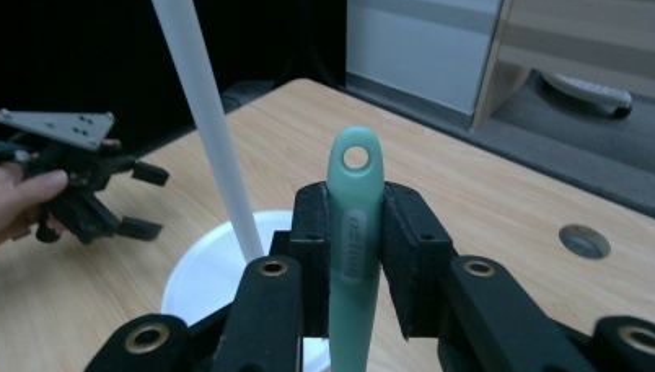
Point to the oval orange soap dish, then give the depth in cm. No oval orange soap dish in view.
Estimate depth: the spot at <211, 101>. Answer in cm. Just the number. 20.5
